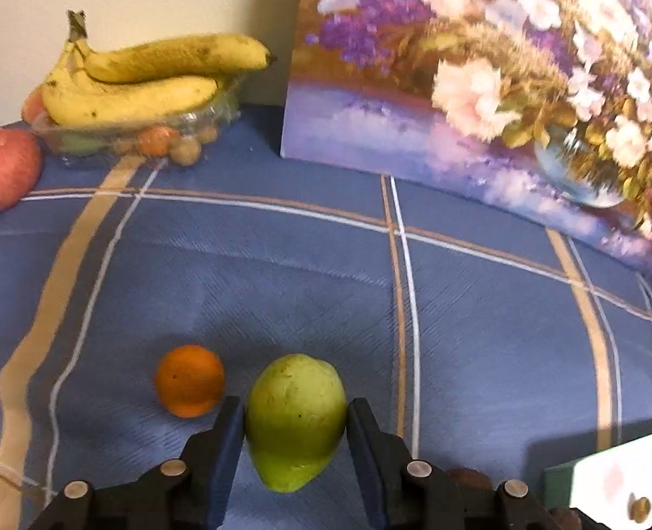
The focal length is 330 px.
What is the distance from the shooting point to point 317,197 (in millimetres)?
250

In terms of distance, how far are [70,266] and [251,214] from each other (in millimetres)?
133

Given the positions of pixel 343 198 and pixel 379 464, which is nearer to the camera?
pixel 379 464

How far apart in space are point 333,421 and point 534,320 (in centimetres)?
20.5

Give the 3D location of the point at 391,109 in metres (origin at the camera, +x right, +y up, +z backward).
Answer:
(0.054, 0.127, -0.245)

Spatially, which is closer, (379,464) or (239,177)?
(379,464)

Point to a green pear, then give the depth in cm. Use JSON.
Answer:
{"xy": [293, 397], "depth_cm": 10.1}

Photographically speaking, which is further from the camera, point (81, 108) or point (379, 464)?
point (81, 108)

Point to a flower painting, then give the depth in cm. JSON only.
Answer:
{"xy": [474, 72], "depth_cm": 21.7}

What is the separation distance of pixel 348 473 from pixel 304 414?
0.075 meters

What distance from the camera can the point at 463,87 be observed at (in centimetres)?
22.8

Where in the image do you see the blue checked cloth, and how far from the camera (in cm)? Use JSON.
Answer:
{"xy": [231, 272], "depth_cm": 19.6}

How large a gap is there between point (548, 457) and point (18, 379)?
1.149ft

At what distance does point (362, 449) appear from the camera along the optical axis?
3.36 inches

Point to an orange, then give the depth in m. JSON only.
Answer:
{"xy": [189, 379], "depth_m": 0.133}

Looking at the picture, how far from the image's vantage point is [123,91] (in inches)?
8.16

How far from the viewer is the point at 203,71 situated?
0.722 feet

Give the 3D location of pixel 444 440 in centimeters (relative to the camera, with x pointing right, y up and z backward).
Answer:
(7.0, -9.6, -16.1)

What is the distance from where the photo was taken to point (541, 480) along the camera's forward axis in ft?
0.506

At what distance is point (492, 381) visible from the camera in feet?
0.616

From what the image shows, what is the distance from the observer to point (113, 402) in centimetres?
13.5
